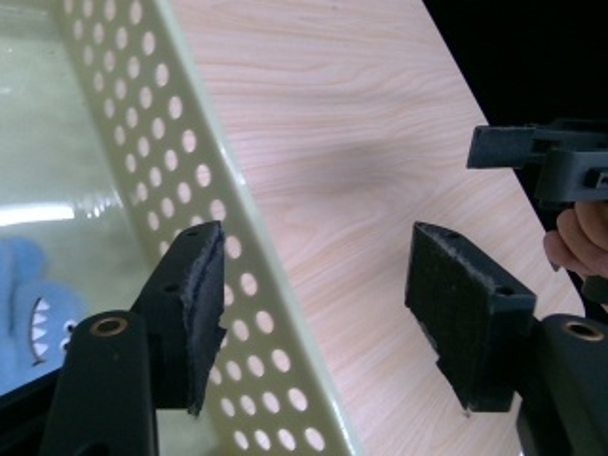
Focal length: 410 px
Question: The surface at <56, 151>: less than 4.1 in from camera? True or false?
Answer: False.

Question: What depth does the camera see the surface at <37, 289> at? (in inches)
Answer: About 6.6 in.

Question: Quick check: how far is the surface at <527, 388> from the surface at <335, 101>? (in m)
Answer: About 0.319 m.

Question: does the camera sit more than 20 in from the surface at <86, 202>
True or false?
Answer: False.

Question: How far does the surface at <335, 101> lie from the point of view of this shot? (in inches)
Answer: About 14.2 in.

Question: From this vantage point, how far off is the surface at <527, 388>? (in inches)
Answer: About 2.9 in.

